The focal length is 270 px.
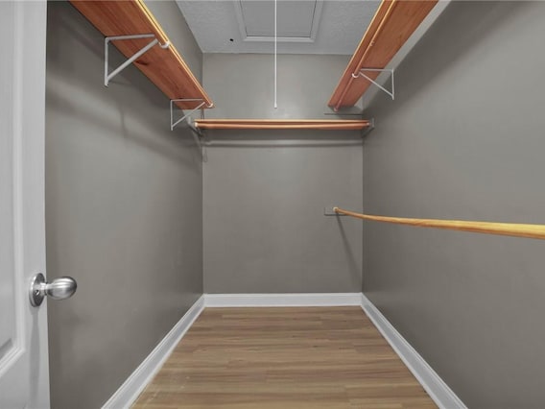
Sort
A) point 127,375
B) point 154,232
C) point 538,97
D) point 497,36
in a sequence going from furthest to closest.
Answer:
point 154,232 > point 127,375 > point 497,36 > point 538,97

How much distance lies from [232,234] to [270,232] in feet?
1.16

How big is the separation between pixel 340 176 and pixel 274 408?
73.9 inches

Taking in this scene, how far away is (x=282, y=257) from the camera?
8.42ft

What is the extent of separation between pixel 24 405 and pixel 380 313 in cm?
209

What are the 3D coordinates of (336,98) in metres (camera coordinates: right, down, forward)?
(0.53, -0.88, 2.22)

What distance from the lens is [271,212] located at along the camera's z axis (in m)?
2.57

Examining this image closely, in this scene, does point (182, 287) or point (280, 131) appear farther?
point (280, 131)

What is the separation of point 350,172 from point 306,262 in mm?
953

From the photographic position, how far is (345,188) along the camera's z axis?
8.36ft

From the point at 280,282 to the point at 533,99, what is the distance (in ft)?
7.17

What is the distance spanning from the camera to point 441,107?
1264 mm

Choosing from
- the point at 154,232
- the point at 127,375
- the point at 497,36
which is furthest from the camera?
the point at 154,232

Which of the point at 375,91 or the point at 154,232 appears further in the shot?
the point at 375,91

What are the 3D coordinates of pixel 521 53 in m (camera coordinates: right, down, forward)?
(0.80, -0.49, 0.84)

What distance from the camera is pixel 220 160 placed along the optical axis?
2.58 metres

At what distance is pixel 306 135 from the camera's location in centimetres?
254

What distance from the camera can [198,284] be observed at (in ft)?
8.00

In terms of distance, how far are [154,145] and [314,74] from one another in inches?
66.1

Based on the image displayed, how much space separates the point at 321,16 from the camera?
204cm

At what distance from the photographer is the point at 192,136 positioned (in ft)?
7.63

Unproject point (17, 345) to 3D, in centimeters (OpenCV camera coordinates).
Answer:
(-42, 23, 47)

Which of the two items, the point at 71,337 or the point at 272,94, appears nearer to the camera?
the point at 71,337
